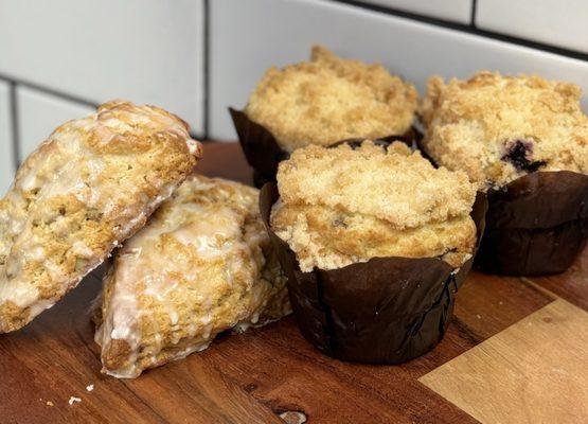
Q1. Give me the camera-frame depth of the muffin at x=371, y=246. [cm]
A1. 54.2 centimetres

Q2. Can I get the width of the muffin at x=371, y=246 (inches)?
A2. 3.2 inches

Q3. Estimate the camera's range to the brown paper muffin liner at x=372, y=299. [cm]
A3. 54.4 centimetres

